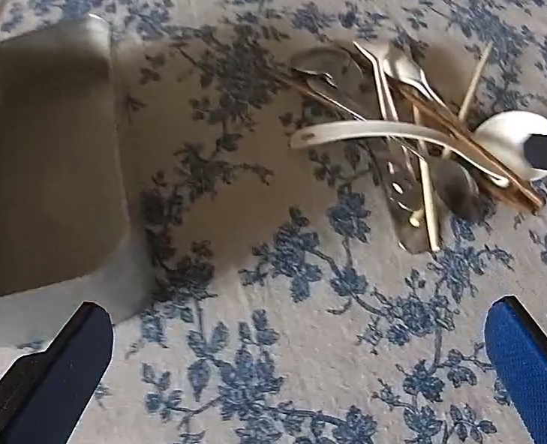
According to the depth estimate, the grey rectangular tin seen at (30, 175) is 279 millimeters from the camera.
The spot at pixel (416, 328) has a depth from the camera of 223 millimeters.
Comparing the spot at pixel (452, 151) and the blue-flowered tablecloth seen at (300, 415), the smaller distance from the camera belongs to the blue-flowered tablecloth seen at (300, 415).
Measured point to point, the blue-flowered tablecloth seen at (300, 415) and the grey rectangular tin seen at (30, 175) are 225 millimeters apart.
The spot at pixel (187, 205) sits 266 millimeters from the camera.
